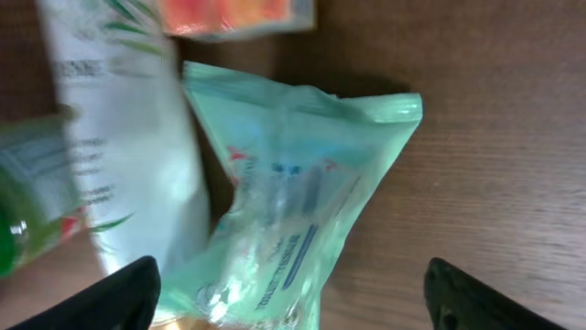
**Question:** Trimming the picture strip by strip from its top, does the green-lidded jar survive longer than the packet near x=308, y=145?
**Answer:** Yes

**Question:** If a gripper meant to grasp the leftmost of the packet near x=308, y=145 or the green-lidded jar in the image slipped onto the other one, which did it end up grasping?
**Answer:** The packet

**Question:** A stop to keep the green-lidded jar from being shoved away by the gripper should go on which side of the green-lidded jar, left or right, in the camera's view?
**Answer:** Left

